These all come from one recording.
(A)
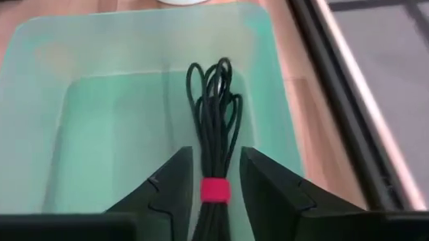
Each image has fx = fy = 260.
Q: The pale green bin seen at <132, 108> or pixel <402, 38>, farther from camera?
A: pixel <402, 38>
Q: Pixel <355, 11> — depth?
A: about 55.0 inches
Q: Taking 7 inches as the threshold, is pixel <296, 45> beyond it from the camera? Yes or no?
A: yes
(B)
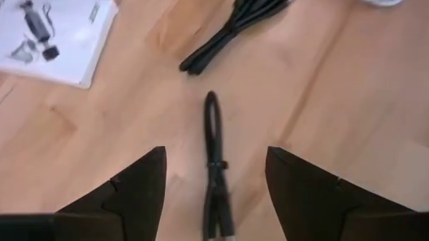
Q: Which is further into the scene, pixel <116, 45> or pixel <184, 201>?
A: pixel <116, 45>
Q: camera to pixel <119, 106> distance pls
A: about 8.3 inches
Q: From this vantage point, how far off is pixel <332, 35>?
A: about 8.7 inches
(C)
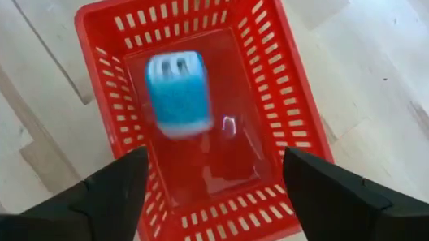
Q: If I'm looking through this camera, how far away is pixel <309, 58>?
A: about 8.7 inches
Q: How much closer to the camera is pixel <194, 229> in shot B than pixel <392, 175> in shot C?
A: 1.8 inches
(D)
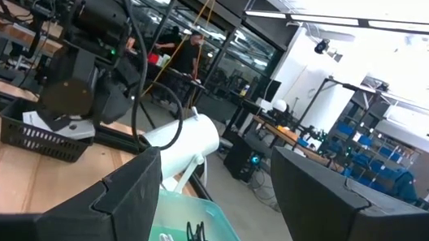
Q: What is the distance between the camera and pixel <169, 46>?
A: about 162.4 inches
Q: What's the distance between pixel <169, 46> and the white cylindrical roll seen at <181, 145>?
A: about 152.1 inches
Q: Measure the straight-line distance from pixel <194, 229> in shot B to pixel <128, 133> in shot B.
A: about 3.4 inches
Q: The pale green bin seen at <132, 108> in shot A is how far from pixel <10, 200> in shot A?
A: about 4.3 inches
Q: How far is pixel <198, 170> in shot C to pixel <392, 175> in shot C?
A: about 6.6 inches
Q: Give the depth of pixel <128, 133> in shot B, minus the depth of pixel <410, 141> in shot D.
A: -165.7 inches
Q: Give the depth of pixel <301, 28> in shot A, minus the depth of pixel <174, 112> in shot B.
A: 2.1 inches
